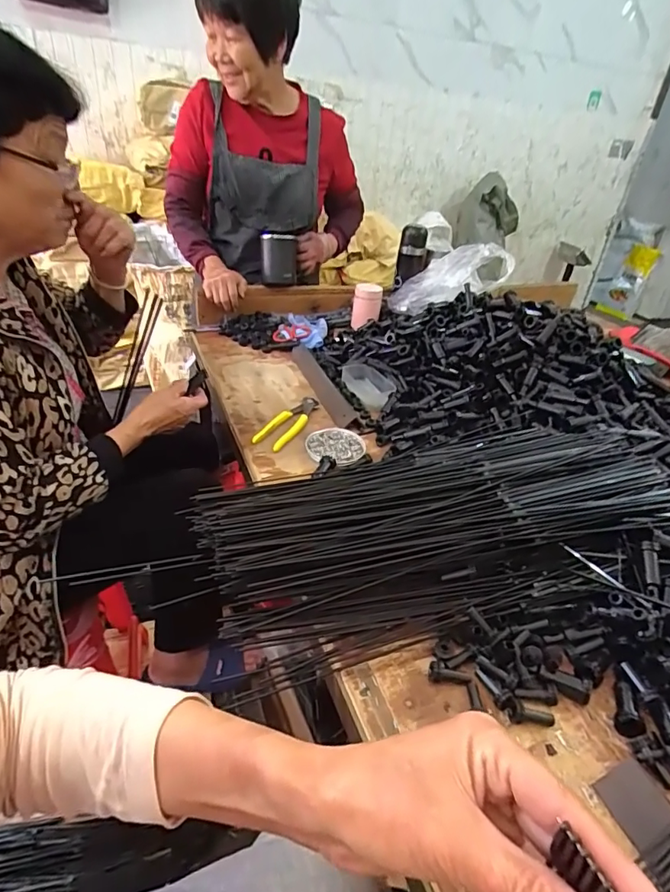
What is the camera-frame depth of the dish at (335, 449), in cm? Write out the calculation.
Edge pixels: (304, 442), (366, 451)
Real size parallel to the image plane ≈ 9.9 cm
Apparent size = √((366 − 304)² + (451 − 442)²) = 63 px
Focal length ≈ 490 px
Depth = focal length × real size / apparent size = 490 × 9.9 / 63 = 77.0 cm
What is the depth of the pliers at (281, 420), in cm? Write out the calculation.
Edge pixels: (255, 444), (308, 397)
Real size parallel to the image plane ≈ 11.8 cm
Apparent size = √((308 − 255)² + (444 − 397)²) = 71 px
Depth = focal length × real size / apparent size = 490 × 11.8 / 71 = 81.4 cm
